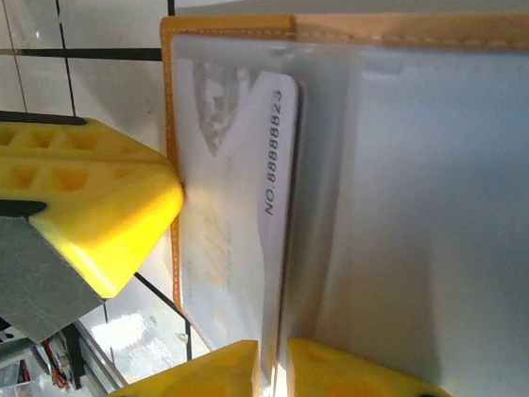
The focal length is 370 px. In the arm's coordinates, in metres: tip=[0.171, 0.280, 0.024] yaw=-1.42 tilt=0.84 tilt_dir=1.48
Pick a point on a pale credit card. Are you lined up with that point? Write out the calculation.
Pale credit card: at (240, 179)
Going straight down, the gripper lands at: (282, 351)
Offset right in the image ~ -0.014 m
Offset up in the image ~ 0.044 m
Image right, in the arm's axes = (cos(yaw), sin(yaw)) = (cos(-1.42), sin(-1.42)) = (0.150, -0.989)
Image up, in the arm's axes = (-sin(yaw), cos(yaw)) = (0.989, 0.150)
Move = offset right * image right + offset up * image up = -0.014 * (0.150, -0.989) + 0.044 * (0.989, 0.150) = (0.041, 0.020) m
Target = tip + move = (0.171, 0.280) + (0.041, 0.020) = (0.212, 0.300) m
Length of the move = sqrt(0.041**2 + 0.020**2) = 0.046 m
Lined up (within 0.02 m)? 0.046 >= 0.02, so no
